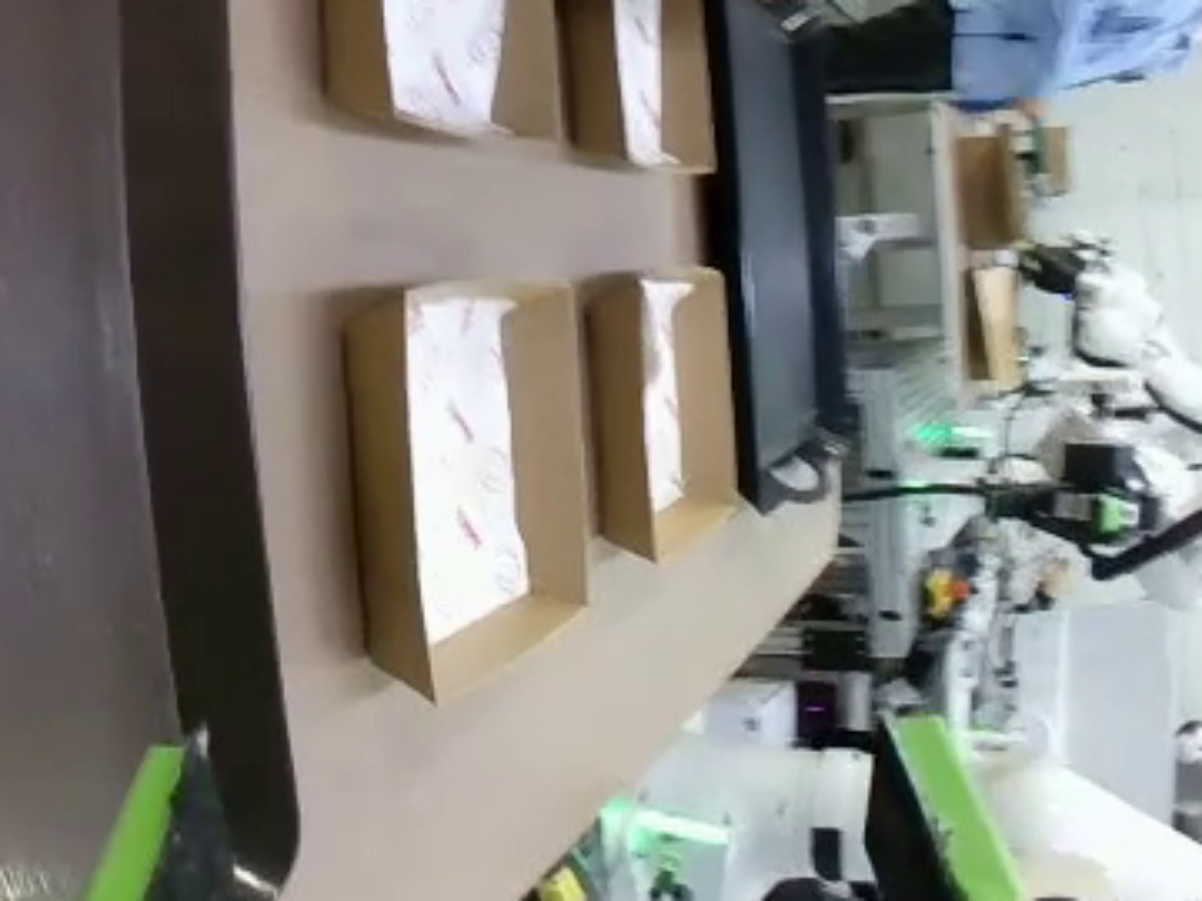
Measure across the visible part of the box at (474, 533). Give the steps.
Actual span ≈ 15.7 cm
Opposite edges: (458, 282), (484, 674)
Span in pixels = √((484 - 458)² + (674 - 282)²) = 393 px
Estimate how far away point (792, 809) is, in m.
0.964
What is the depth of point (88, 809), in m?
0.297
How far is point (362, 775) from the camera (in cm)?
42.3
